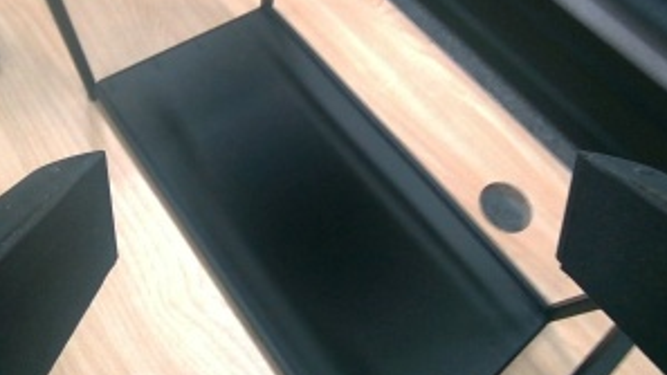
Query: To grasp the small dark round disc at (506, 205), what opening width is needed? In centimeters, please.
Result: 4.6cm.
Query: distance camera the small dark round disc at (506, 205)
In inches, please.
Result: 17.2in.
